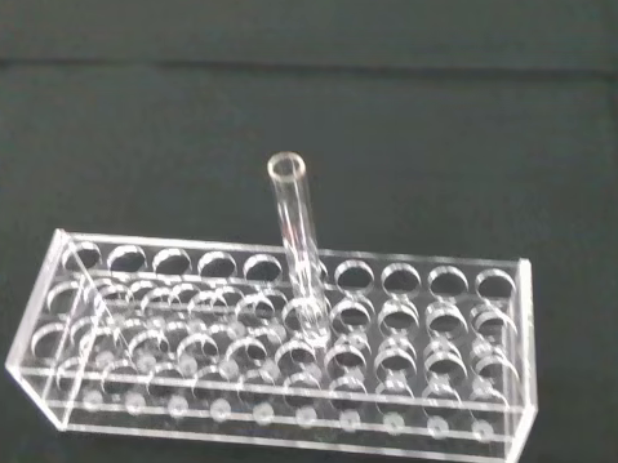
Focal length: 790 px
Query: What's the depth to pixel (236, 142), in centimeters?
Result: 55.9 cm
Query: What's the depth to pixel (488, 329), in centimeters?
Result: 45.3 cm
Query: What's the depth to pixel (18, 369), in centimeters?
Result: 39.4 cm
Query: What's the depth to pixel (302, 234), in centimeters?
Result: 37.7 cm
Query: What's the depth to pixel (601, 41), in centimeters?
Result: 59.6 cm
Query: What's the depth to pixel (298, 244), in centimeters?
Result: 38.2 cm
